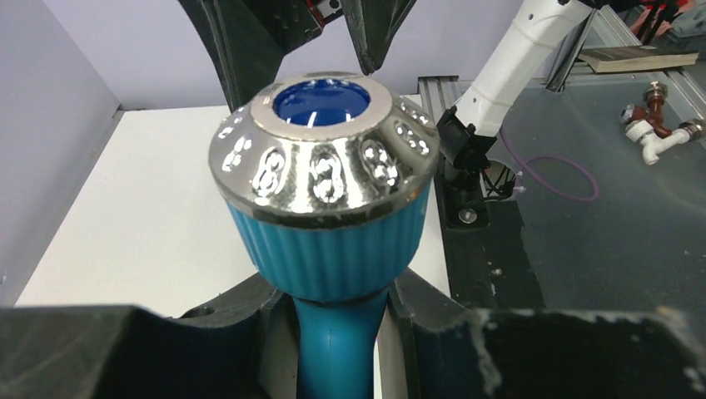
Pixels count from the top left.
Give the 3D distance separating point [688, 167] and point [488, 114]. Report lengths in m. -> That's roughly 0.443 m.
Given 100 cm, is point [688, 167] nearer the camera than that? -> yes
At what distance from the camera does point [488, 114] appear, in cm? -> Maybe 49.8 cm.
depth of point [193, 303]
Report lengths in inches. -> Maybe 22.0 in.
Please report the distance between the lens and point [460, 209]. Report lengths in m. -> It's 0.614 m away.
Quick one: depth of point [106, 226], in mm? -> About 660 mm from the camera.
